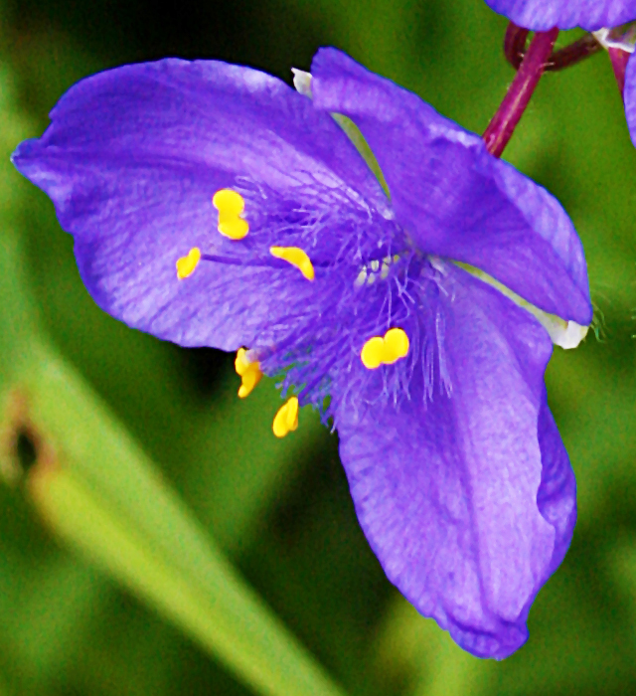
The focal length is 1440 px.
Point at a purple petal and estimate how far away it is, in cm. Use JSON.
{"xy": [469, 473], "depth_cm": 6.2}
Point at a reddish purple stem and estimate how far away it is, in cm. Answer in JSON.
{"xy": [520, 91], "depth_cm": 5.8}
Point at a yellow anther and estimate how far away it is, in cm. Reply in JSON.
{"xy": [231, 214], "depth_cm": 6.1}
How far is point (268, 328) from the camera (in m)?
0.066
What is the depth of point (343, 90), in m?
0.053
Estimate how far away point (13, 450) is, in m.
0.077
